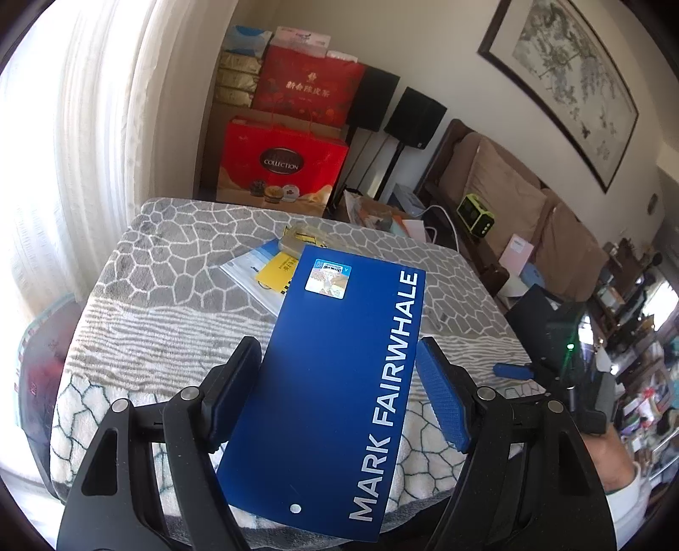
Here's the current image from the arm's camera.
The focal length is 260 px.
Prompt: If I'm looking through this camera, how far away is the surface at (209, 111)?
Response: 0.538 meters

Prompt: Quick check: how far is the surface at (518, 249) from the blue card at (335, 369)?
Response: 1.176 meters

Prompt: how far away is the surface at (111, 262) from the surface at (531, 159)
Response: 1.798 meters

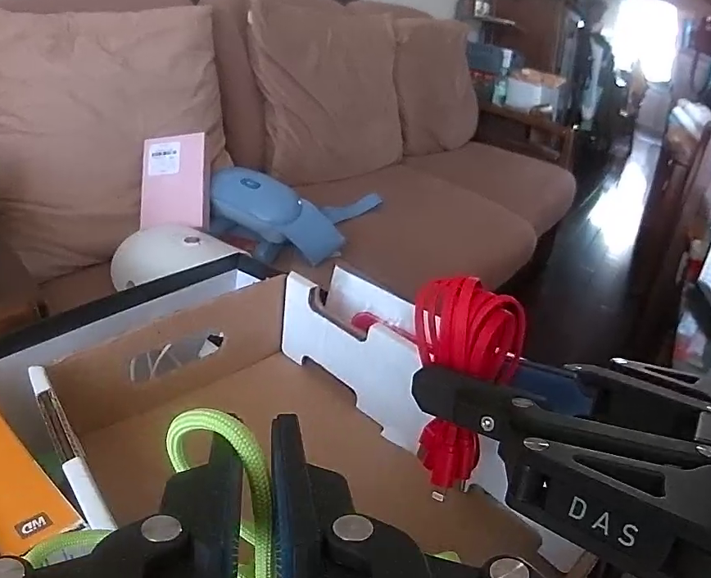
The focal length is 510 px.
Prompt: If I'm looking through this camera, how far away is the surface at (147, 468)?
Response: 0.253 meters

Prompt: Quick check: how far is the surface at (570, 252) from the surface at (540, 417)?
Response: 2.426 meters

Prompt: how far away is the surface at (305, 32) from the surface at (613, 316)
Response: 1.546 meters

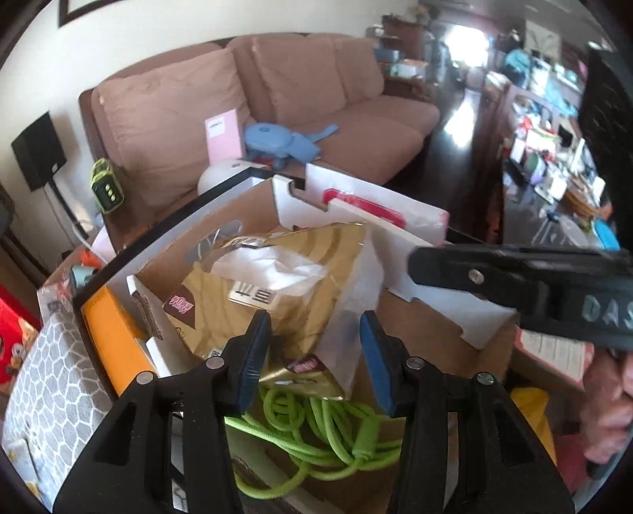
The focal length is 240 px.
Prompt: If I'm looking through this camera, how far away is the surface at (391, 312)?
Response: 0.192 meters

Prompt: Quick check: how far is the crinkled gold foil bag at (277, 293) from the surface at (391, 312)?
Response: 0.106 meters

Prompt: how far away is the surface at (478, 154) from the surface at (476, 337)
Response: 2.069 meters

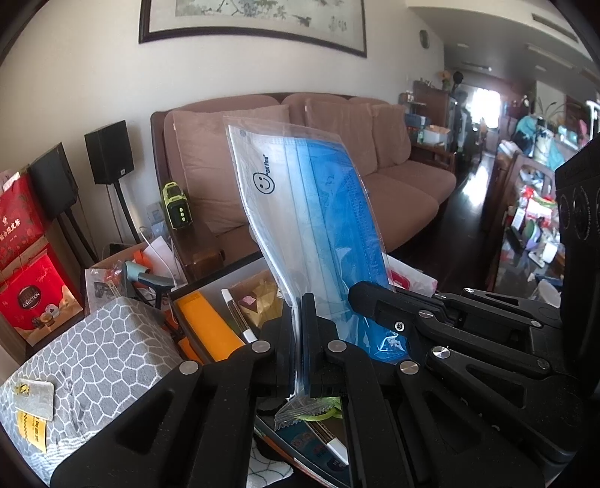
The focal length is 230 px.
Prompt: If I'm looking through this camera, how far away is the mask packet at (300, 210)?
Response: 0.152 meters

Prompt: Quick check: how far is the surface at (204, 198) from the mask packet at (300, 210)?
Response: 0.750 meters

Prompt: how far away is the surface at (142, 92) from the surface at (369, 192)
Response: 1.226 meters

